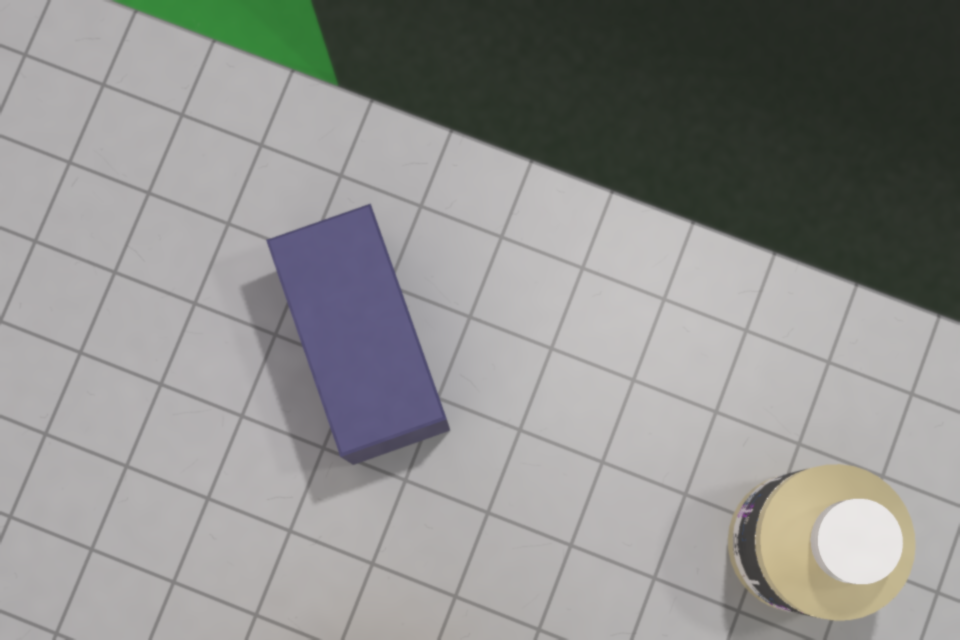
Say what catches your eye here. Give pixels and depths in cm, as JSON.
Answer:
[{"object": "block", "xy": [358, 335], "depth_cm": 63.9}]

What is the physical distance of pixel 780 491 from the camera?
1.999 ft

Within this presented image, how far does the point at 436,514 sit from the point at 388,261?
11.9 cm

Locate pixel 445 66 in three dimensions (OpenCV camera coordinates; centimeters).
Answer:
(-3.1, -22.6, 144.1)

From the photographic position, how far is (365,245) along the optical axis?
0.64 m

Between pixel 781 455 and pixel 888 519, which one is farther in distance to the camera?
pixel 781 455

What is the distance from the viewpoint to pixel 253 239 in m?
0.71

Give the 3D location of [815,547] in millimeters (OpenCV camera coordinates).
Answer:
(120, 81, 576)

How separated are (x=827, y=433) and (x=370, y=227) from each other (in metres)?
0.22

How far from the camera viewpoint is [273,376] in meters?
0.70

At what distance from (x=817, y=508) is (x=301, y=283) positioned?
8.57 inches

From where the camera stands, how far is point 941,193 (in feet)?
4.12

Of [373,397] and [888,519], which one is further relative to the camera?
[373,397]

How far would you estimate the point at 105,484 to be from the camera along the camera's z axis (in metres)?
0.69

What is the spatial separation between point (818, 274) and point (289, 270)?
0.23 m

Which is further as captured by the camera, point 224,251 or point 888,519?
point 224,251

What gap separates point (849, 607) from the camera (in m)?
0.60

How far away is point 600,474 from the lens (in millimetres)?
695
